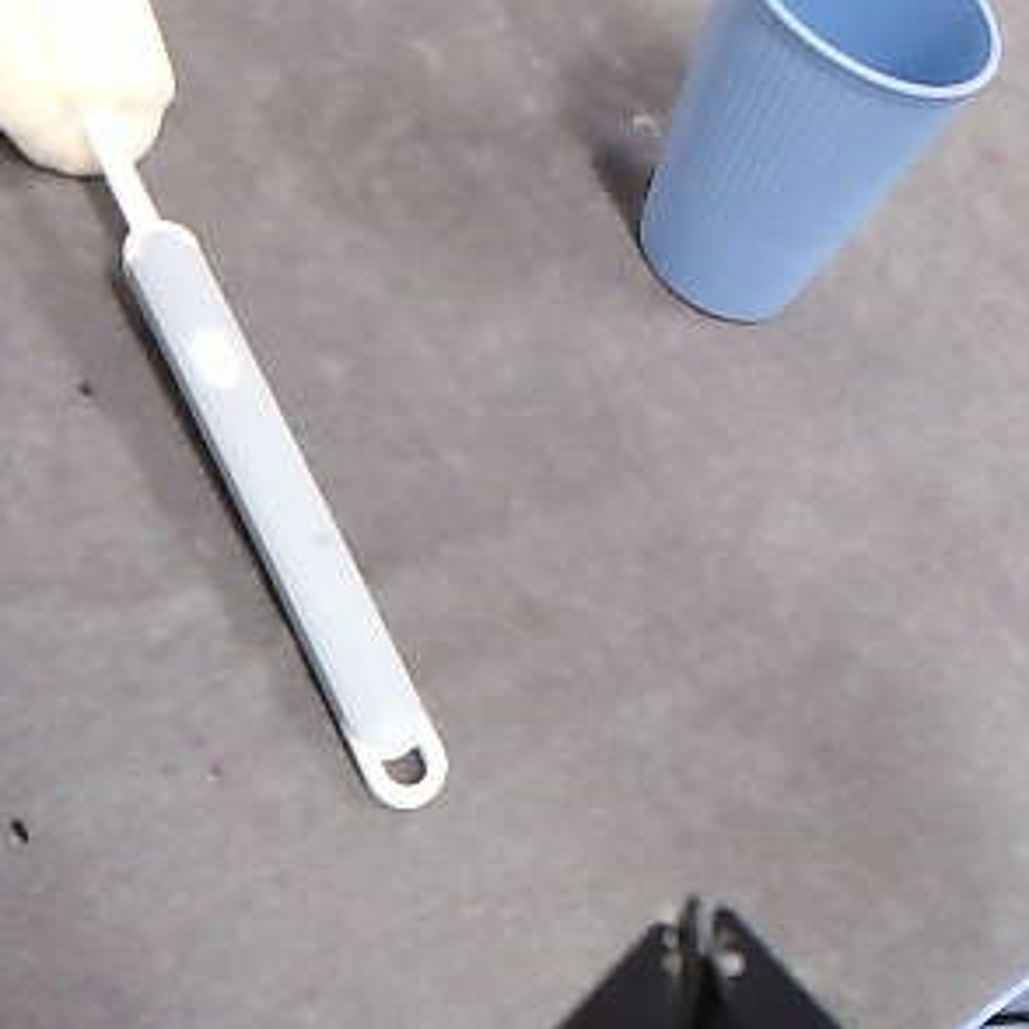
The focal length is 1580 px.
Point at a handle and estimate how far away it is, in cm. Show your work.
Location: (386, 729)
Edges: (149, 221), (421, 801)
Apparent size = √((421 - 149)² + (801 - 221)²) = 641 px
Physical size ≈ 16.5 cm
Depth = focal length × physical size / apparent size = 1580 × 16.5 / 641 = 40.7 cm
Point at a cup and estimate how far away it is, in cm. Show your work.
Location: (768, 134)
Edges: (686, 71), (918, 150)
Apparent size = √((918 - 686)² + (150 - 71)²) = 245 px
Physical size ≈ 6.8 cm
Depth = focal length × physical size / apparent size = 1580 × 6.8 / 245 = 43.9 cm
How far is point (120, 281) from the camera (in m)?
0.419
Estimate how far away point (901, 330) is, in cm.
54.6
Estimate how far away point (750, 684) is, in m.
0.437
